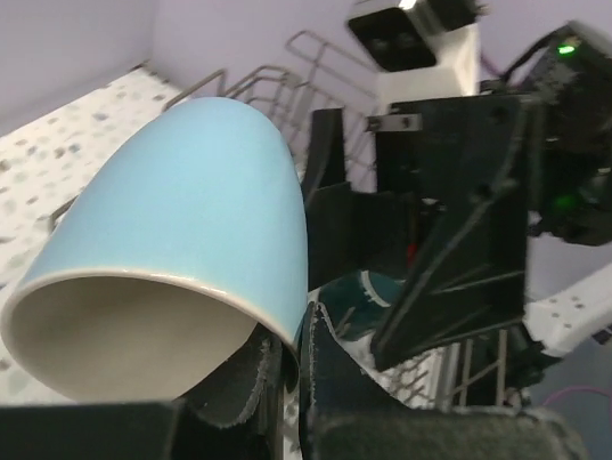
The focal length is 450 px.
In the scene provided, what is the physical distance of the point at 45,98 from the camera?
27.11 inches

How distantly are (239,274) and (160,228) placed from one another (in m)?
0.02

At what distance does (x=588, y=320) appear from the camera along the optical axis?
0.50m

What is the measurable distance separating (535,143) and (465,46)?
0.07 metres

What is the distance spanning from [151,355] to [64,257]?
6.7 cm

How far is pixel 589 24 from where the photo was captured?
0.58 m

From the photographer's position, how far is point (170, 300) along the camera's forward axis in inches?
6.74

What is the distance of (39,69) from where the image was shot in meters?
0.65

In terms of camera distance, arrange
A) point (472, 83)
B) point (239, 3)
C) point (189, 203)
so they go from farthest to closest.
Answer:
point (239, 3), point (472, 83), point (189, 203)

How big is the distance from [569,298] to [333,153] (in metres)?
0.42

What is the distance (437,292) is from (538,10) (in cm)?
59.1

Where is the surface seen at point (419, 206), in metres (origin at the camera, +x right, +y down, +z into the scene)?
(0.064, -0.013, 0.247)

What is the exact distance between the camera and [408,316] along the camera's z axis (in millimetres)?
168

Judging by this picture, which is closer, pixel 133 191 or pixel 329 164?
pixel 133 191

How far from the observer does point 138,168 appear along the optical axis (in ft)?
0.43

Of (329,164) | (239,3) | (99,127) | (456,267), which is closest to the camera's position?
(456,267)

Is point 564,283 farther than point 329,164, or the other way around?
point 564,283

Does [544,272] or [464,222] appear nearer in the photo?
[464,222]

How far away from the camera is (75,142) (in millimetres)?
671

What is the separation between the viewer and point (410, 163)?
251 millimetres

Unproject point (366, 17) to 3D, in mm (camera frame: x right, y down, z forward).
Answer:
(30, -104, 218)

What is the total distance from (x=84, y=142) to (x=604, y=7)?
0.75 m

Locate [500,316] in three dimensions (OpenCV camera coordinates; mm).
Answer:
(88, 39, 196)
